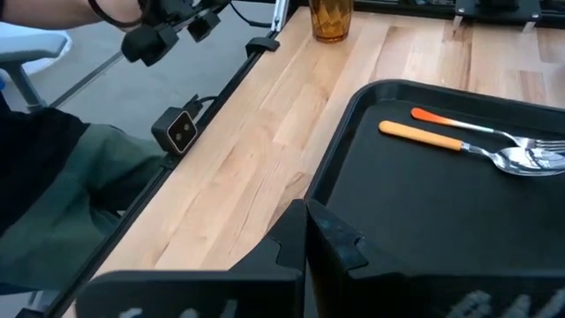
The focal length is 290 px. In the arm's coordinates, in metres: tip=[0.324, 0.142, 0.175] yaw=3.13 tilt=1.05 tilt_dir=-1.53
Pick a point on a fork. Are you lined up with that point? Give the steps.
Fork: at (494, 131)
Where the gripper would land if lowered straight down: (312, 316)
Offset right in the picture ≈ 0.242 m
Offset up in the picture ≈ 0.198 m
Picture right, in the arm's axes = (cos(yaw), sin(yaw)) = (cos(3.13), sin(3.13)) = (-1.000, 0.012)
Picture up, in the arm's axes = (-sin(yaw), cos(yaw)) = (-0.012, -1.000)
Move = offset right × picture right + offset up × picture up = 0.242 × (-1.000, 0.012) + 0.198 × (-0.012, -1.000) = (-0.244, -0.195) m
Target = tip + move = (0.324, 0.142) + (-0.244, -0.195) = (0.080, -0.053) m
Length of the move = √((-0.244)² + (-0.195)²) = 0.312 m
Lined up (within 0.02 m)? 0.312 ≥ 0.02, so no
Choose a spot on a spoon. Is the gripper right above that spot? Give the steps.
Spoon: at (467, 147)
Where the gripper would land if lowered straight down: (312, 316)
Offset right in the picture ≈ 0.199 m
Offset up in the picture ≈ 0.173 m
Picture right, in the arm's axes = (cos(yaw), sin(yaw)) = (cos(3.13), sin(3.13)) = (-1.000, 0.012)
Picture up, in the arm's axes = (-sin(yaw), cos(yaw)) = (-0.012, -1.000)
Move = offset right × picture right + offset up × picture up = 0.199 × (-1.000, 0.012) + 0.173 × (-0.012, -1.000) = (-0.201, -0.171) m
Target = tip + move = (0.324, 0.142) + (-0.201, -0.171) = (0.123, -0.029) m
Length of the move = √((-0.201)² + (-0.171)²) = 0.264 m
Lined up (within 0.02 m)? 0.264 ≥ 0.02, so no
